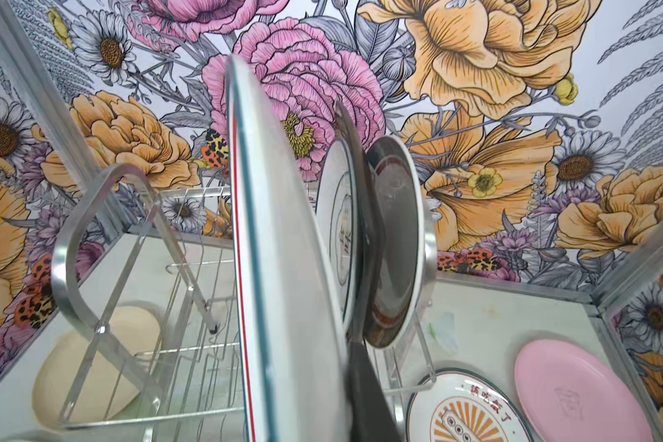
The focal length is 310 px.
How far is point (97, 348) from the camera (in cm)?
28.2
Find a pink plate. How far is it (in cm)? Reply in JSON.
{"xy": [579, 404], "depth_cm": 52.9}
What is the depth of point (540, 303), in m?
0.670
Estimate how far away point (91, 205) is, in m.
0.286
